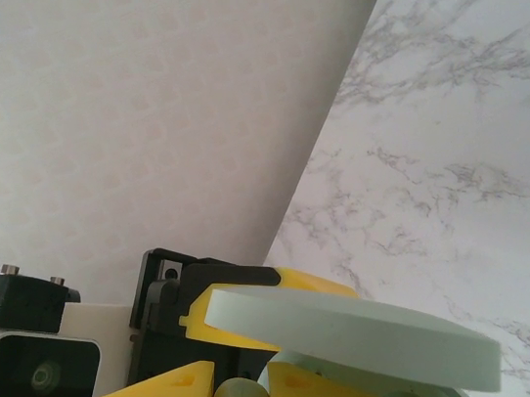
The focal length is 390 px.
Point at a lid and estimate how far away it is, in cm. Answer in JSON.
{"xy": [377, 337], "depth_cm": 5.7}
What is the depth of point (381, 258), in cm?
48.9
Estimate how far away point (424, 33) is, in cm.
54.0
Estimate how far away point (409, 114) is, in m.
0.52
